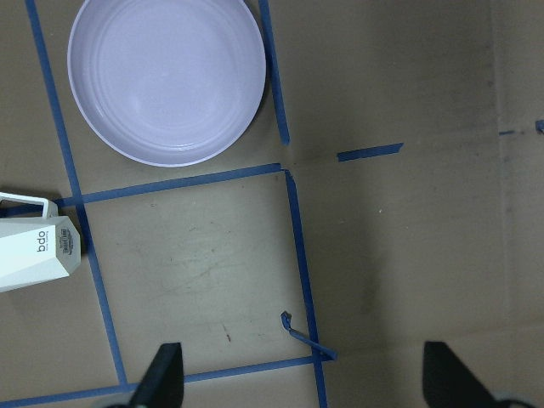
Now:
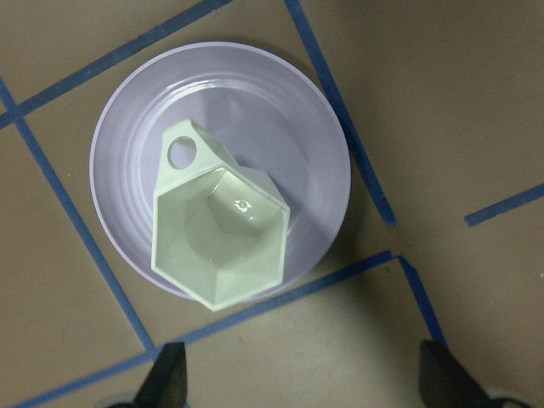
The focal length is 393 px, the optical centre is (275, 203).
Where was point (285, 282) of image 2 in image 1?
[197, 160]
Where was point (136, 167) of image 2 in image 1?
[108, 43]
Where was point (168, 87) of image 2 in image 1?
out of view
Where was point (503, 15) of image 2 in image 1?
[395, 18]
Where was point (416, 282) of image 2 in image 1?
[292, 192]
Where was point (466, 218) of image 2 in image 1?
[338, 154]
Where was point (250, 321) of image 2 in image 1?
[163, 191]
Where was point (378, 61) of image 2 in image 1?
[305, 23]
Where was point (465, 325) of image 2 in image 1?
[319, 234]
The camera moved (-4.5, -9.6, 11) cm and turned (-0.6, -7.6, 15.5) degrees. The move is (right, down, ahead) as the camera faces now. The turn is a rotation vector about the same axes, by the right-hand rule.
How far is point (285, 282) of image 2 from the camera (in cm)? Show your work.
Same point in image 1: (197, 160)
Lens distortion: small
Without the rotation = (197, 160) rotated by (0.6, 7.6, -15.5) degrees = (240, 172)
Disparity in y = 172 - 282 = -110 px
Pixels from centre = 172 - 203 = -31 px
Depth = (focal length * move down - pixels from centre * move ahead) / disparity = (393 * (-9.6) - (-31) * 11) / (-110) = (-3772.8 - (-341)) / (-110) = -3431.8 / (-110) = 31.2 cm
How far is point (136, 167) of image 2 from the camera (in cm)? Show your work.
Same point in image 1: (108, 43)
Lens distortion: small
Without the rotation = (108, 43) rotated by (0.6, 7.6, -15.5) degrees = (131, 88)
Disparity in y = 88 - 167 = -79 px
Pixels from centre = 88 - 203 = -115 px
Depth = (focal length * move down - pixels from centre * move ahead) / disparity = (393 * (-9.6) - (-115) * 11) / (-79) = (-3772.8 - (-1265)) / (-79) = -2507.8 / (-79) = 31.7 cm
